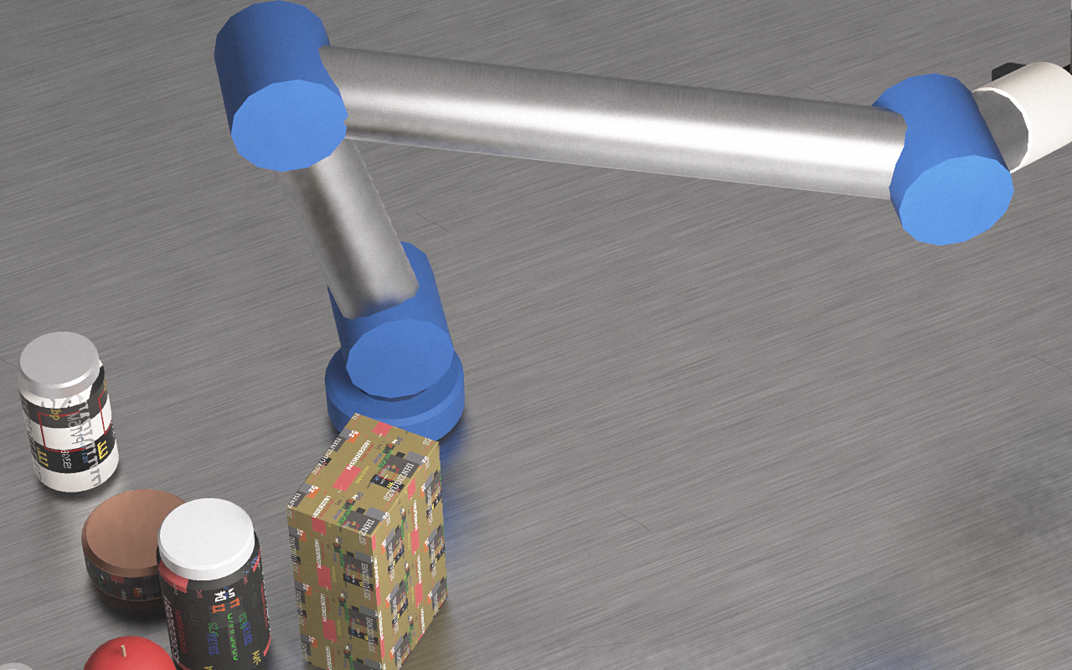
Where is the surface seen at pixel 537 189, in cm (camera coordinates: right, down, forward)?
(0.1, -12.0, 251.2)

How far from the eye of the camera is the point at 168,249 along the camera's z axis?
8.099 ft

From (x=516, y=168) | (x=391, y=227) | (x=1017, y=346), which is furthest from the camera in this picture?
(x=516, y=168)

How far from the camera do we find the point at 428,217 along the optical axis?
2.49 m

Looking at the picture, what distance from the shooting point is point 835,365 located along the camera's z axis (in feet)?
7.75

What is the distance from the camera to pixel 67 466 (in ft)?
7.39

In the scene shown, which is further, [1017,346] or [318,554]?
[1017,346]

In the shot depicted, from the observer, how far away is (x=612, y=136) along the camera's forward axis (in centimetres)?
206.5

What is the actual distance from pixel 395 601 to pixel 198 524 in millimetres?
146

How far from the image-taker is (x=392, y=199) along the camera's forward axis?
2506 millimetres

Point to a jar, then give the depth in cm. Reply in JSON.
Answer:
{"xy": [213, 586], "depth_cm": 207.6}

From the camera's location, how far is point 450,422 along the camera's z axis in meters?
2.31

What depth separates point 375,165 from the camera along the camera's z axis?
8.323ft

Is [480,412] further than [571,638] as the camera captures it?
Yes

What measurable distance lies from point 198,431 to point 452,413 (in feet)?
0.64

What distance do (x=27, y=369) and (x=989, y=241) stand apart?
78.3 centimetres

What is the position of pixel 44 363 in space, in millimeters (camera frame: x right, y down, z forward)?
(-357, 20, 2214)

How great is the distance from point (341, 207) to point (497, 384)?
0.27 meters
